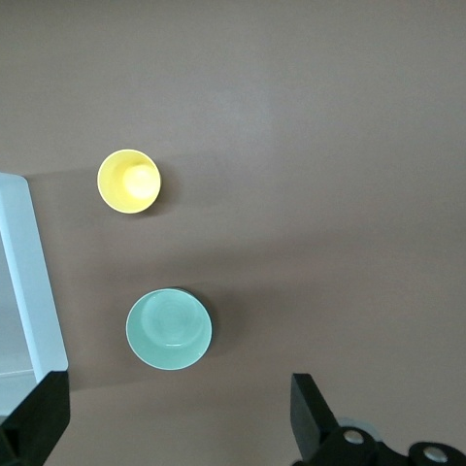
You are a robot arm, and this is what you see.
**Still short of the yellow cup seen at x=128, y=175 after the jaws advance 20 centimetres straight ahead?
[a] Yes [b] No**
a

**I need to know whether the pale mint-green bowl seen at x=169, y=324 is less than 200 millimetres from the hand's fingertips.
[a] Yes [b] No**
b

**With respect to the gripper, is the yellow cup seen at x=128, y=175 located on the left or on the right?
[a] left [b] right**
a

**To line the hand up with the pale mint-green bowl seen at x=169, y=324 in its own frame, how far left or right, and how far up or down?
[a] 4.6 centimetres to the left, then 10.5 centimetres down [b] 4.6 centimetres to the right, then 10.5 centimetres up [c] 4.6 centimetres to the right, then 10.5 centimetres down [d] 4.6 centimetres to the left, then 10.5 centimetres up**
a

